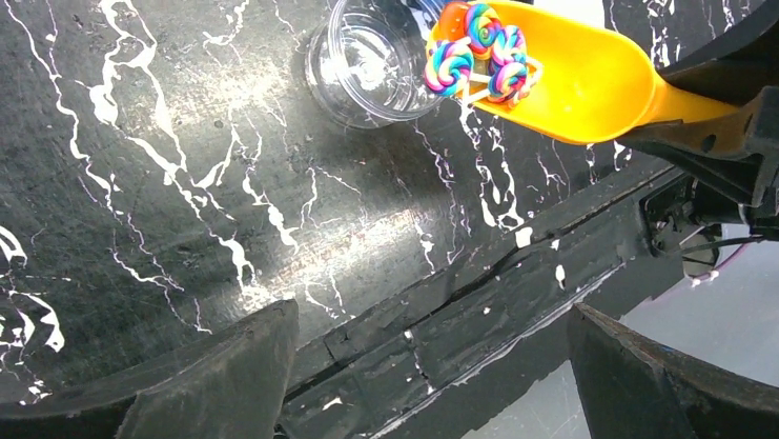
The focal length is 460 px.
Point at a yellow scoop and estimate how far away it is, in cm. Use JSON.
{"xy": [601, 94], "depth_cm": 24.9}
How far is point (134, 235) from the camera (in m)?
0.27
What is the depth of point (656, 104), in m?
0.23
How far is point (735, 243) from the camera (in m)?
0.54
